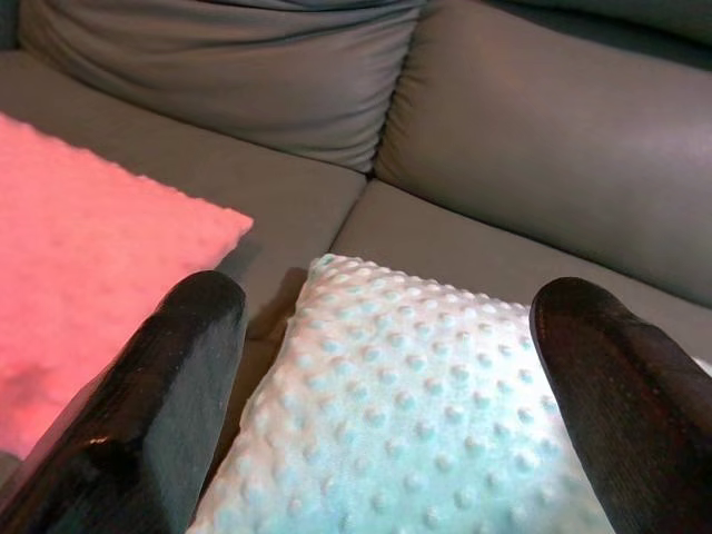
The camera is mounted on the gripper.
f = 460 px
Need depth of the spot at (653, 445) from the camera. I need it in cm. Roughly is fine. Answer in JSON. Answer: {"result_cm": 6}
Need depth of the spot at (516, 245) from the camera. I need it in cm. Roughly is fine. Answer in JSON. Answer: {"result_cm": 58}
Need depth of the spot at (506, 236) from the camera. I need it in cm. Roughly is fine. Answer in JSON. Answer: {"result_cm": 59}
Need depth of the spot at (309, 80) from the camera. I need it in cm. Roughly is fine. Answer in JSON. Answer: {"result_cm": 58}
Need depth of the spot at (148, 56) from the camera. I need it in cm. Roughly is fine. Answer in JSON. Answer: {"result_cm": 57}
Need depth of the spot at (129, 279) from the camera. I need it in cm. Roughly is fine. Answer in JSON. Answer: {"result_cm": 33}
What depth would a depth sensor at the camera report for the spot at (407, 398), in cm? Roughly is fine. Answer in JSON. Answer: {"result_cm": 28}
